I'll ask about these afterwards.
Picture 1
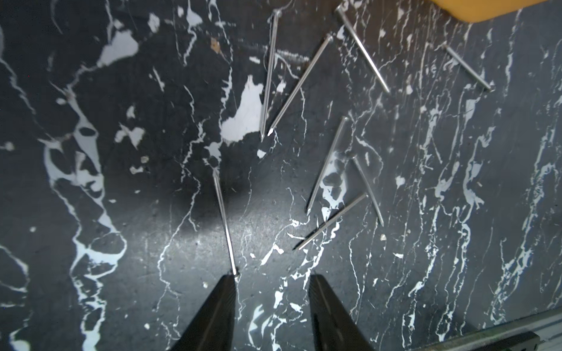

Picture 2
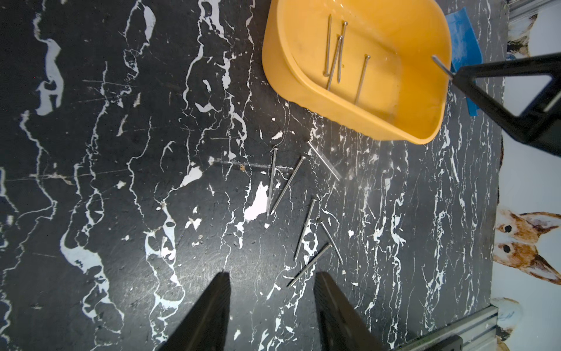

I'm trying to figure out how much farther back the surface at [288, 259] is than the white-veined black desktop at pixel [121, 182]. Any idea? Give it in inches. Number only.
2.8
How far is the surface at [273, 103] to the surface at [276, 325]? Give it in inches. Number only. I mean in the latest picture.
9.5
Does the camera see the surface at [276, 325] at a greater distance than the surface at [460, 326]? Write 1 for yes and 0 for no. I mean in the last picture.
0
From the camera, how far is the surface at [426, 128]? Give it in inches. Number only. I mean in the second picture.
10.0
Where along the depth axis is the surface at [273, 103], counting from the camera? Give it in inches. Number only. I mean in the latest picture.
8.6
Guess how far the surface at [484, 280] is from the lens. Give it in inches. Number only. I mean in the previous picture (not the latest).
10.3
